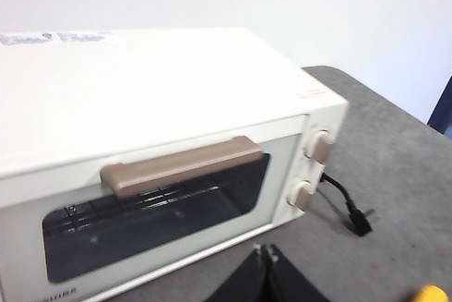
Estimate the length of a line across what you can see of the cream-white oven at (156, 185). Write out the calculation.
Physical size ≈ 27.3 cm
Endpoints: (153, 30), (158, 276)
Size in the image = sqrt((158 - 153)^2 + (276 - 30)^2) = 246 px
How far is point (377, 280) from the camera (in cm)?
54.3
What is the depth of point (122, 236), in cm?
37.7
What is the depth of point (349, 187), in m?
0.69
